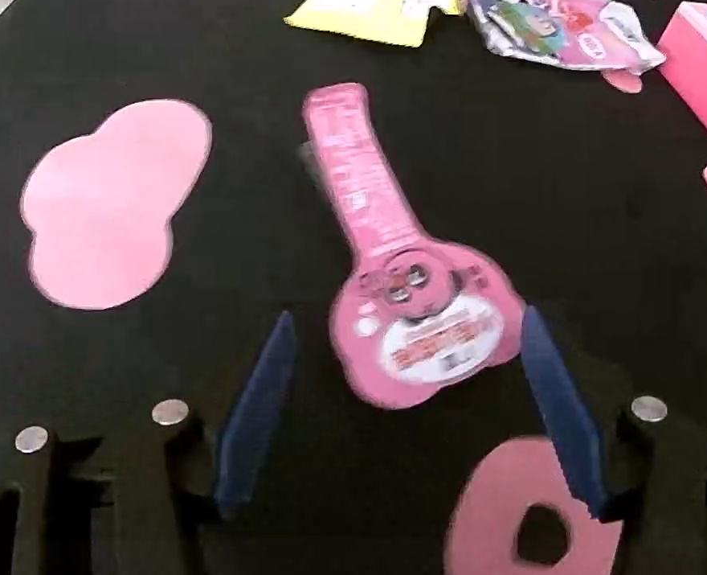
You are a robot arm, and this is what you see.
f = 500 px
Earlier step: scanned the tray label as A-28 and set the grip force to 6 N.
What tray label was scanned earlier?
A-28
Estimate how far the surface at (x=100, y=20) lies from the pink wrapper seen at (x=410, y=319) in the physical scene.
Around 0.209 m.
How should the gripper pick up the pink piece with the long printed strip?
Gently, by the strip, without creasing it.
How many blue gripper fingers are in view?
Two
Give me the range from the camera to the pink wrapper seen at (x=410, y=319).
About 0.128 m.
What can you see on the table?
A pink cloud-shaped piece, a pink tag with a long strip and a face on it, a pink piece with a hole, a yellow packet, a shiny printed packet and part of a pink box.
